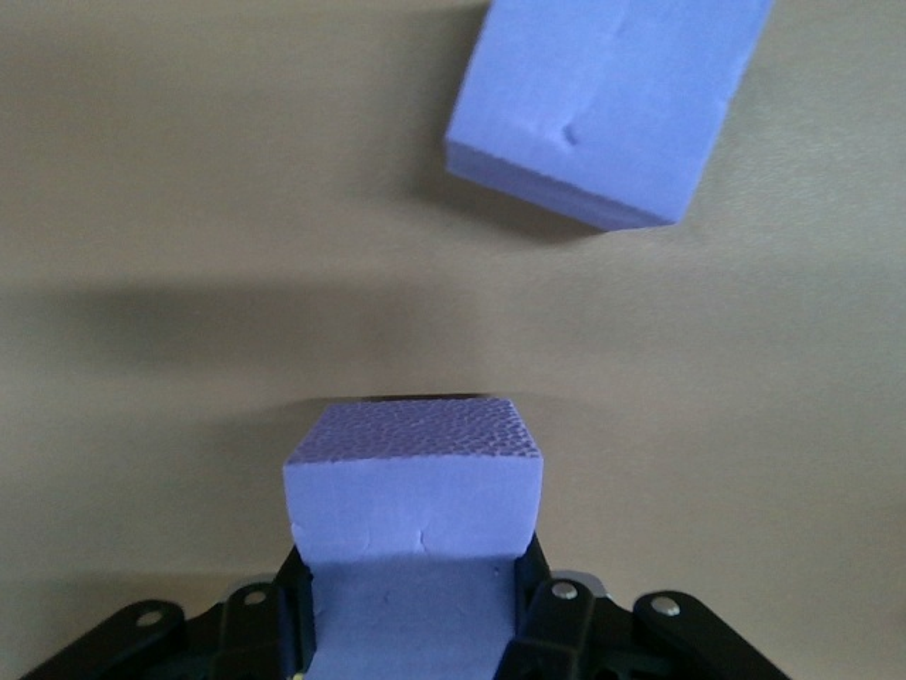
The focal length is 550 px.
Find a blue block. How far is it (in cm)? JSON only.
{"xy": [592, 105], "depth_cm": 12.6}
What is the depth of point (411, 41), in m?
0.177
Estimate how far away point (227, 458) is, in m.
0.201
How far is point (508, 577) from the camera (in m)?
0.134
